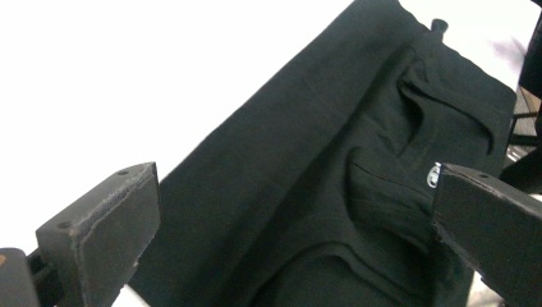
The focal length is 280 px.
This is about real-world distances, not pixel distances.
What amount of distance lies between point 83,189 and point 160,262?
0.063m

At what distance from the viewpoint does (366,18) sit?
29.0 cm

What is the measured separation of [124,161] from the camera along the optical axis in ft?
0.572

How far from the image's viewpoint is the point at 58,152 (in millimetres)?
167

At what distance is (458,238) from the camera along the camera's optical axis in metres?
0.079

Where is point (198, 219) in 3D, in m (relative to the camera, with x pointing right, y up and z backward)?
(-0.044, -0.040, -0.168)

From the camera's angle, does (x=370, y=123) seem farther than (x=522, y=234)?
Yes

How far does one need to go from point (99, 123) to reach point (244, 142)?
0.316 ft

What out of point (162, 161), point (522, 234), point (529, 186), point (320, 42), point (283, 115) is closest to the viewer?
point (522, 234)

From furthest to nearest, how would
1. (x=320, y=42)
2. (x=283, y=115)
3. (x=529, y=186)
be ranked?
(x=529, y=186)
(x=320, y=42)
(x=283, y=115)

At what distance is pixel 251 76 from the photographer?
8.93 inches

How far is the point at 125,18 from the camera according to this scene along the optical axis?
0.727 ft

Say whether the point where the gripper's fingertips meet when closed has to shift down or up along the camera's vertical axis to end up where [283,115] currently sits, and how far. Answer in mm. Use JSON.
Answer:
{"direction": "up", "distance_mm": 37}

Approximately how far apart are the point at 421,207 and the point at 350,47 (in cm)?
15.7

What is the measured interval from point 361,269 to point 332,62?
0.173 metres

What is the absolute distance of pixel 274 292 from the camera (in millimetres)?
161

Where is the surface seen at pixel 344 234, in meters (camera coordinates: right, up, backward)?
(0.049, -0.054, -0.186)

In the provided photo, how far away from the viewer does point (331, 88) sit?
0.777 ft

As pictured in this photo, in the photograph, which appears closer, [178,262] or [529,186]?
[178,262]

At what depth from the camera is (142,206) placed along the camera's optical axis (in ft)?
0.269

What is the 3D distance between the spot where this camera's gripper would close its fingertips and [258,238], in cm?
7.6

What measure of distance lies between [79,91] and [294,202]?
0.537 ft

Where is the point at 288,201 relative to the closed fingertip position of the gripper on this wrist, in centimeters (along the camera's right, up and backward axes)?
(0.2, -2.5, -7.2)

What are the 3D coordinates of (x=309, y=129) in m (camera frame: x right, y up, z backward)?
(0.030, 0.018, -0.214)

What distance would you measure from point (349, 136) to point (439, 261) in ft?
0.353

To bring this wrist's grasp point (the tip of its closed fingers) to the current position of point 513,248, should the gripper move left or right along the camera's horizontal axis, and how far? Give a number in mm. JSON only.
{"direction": "right", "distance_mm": 47}
